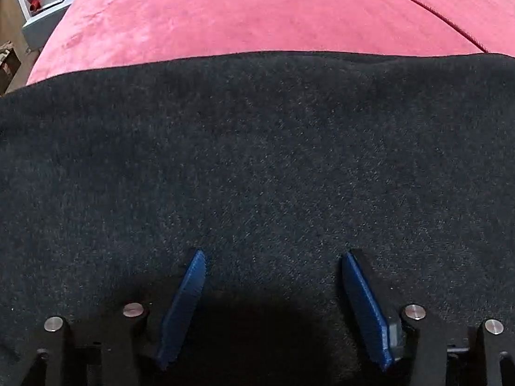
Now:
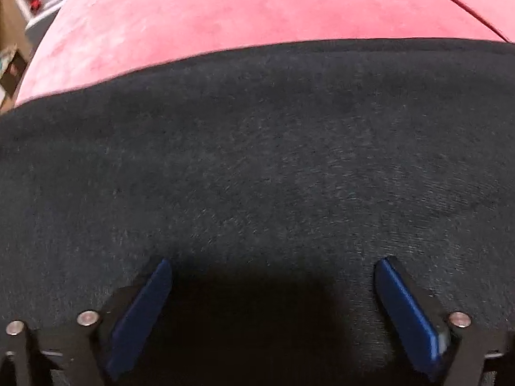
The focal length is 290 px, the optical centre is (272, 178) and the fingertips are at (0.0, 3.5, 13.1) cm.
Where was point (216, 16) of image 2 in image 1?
[247, 24]
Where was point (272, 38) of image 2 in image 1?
[303, 47]
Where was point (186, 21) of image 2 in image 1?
[217, 26]
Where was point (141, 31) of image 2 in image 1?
[168, 31]
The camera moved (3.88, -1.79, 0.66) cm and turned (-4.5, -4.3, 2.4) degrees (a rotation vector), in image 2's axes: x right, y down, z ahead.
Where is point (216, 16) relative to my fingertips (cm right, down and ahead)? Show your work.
In image 1: (247, 24)
Lens distortion: too large to triangulate
Estimated depth ~ 23.6 cm
Right of the camera ~ -5.2 cm
Down from the camera ~ -15.1 cm
From the fingertips = (right, down, depth) - fingertips = (-5.2, -15.1, 23.6) - (0.0, 3.5, 13.1) = (-5.2, -18.6, 10.5) cm
Between the fingers? no
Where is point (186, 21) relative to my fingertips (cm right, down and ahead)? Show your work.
In image 1: (217, 26)
Lens distortion: too large to triangulate
Estimated depth ~ 23.8 cm
Right of the camera ~ -8.1 cm
Down from the camera ~ -14.9 cm
From the fingertips = (right, down, depth) - fingertips = (-8.1, -14.9, 23.8) - (0.0, 3.5, 13.1) = (-8.1, -18.4, 10.7) cm
Between the fingers? no
